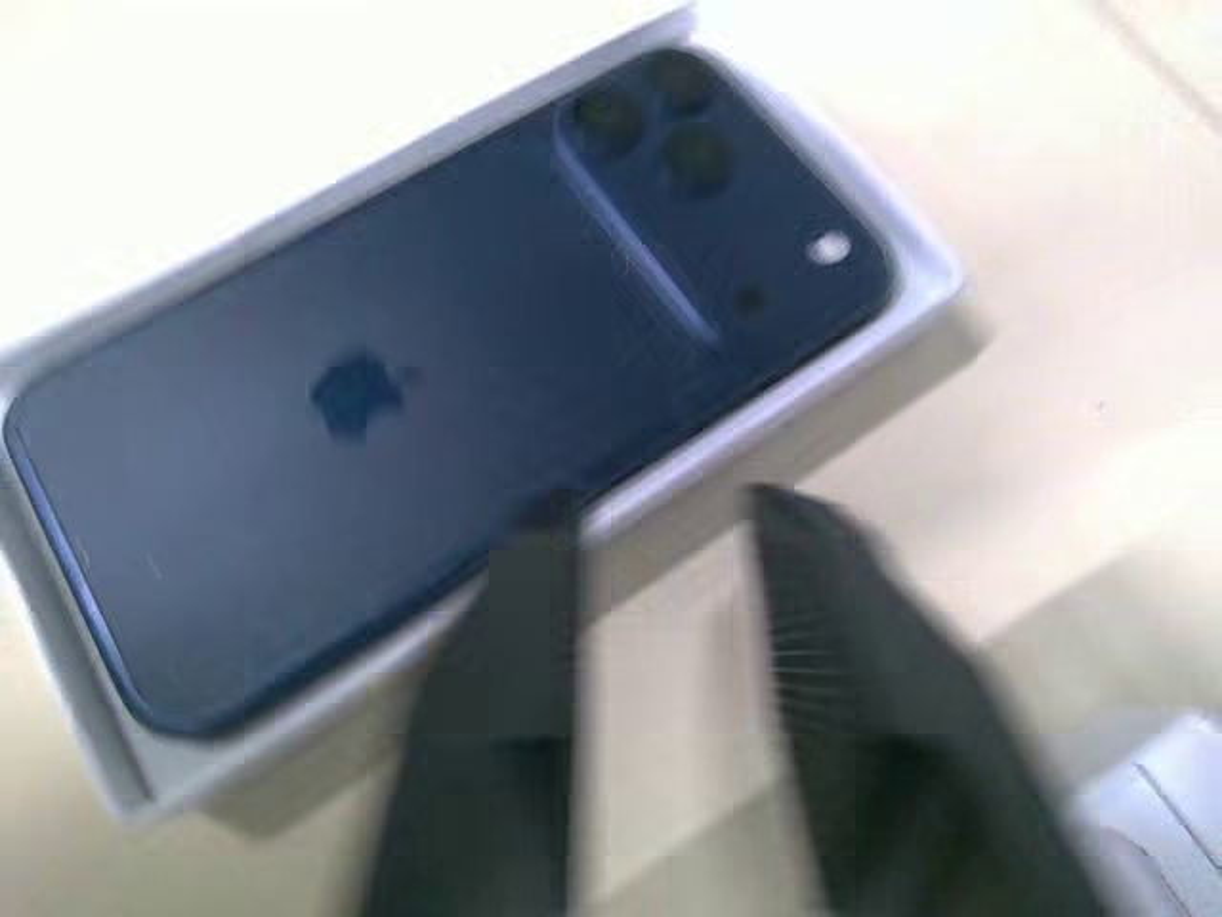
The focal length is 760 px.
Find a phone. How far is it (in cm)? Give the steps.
Pixel: (417, 392)
Opposite edges: (73, 593), (786, 141)
Size in the image = √((786 - 73)² + (593 - 141)²) = 844 px
Actual size ≈ 15.1 cm
Distance from the camera = focal length · actual size / size in the image = 760 · 15.1 / 844 = 13.6 cm
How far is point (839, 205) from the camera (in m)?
0.146
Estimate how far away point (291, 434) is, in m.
0.127
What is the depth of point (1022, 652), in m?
0.133
